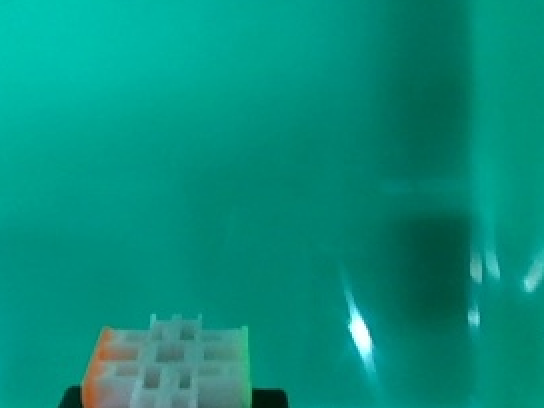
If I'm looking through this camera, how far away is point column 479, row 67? 167 millimetres
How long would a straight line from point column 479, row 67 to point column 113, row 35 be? 81 millimetres
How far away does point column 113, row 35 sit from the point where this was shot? 172 millimetres
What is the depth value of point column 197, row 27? 169 millimetres
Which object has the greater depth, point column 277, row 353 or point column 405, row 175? Point column 277, row 353
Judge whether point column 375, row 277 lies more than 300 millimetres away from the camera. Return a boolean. False
